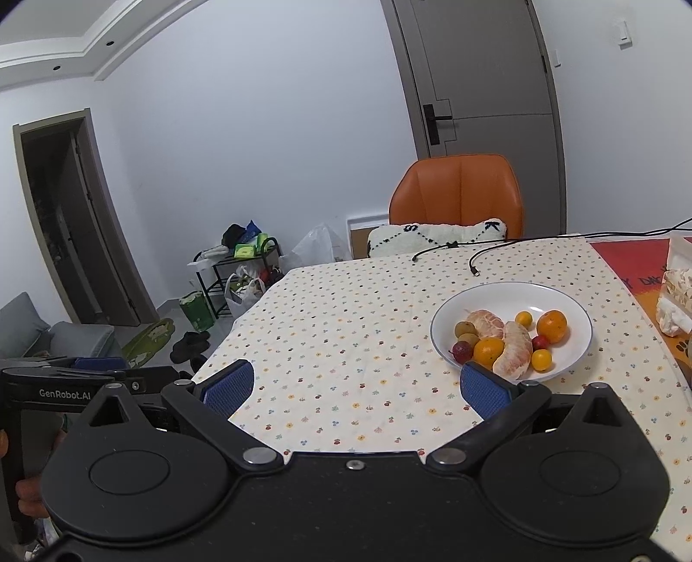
camera depth of the white oval bowl at column 567, row 303: 0.37 metres
closer: the patterned tablecloth at column 346, row 329 or pixel column 100, row 181: The patterned tablecloth at column 346, row 329
pixel column 236, row 311 distance from lens: 1.92 metres
farther object (pixel column 146, row 523 | pixel column 121, row 344): Pixel column 121, row 344
distance from the white oval bowl at column 567, row 303 to the patterned tablecloth at column 346, row 329: 0.33 metres
